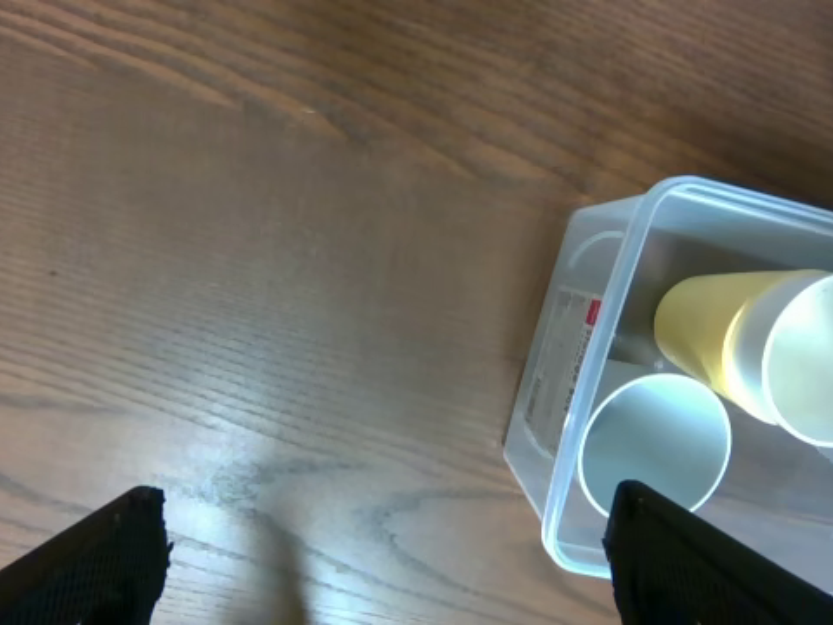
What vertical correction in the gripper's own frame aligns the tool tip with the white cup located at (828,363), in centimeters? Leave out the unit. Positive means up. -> -5.3
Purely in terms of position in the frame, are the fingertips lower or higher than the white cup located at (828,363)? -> lower
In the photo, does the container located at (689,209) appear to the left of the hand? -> no
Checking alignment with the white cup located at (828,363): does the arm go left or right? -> right
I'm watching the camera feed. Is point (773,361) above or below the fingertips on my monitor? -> above
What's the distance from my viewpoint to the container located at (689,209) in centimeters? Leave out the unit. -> 26.0
